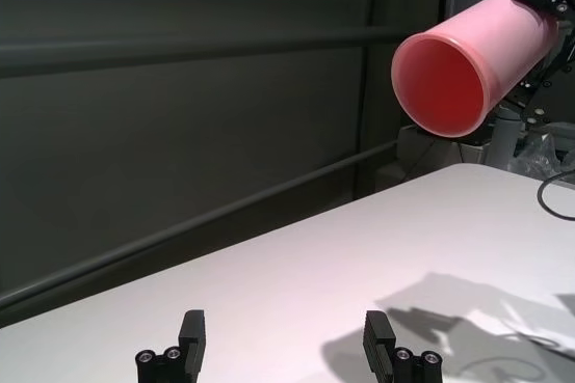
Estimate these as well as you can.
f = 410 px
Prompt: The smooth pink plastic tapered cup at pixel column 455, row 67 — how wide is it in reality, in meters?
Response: 0.056 meters

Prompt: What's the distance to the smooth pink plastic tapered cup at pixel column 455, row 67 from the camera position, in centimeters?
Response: 27.0 centimeters

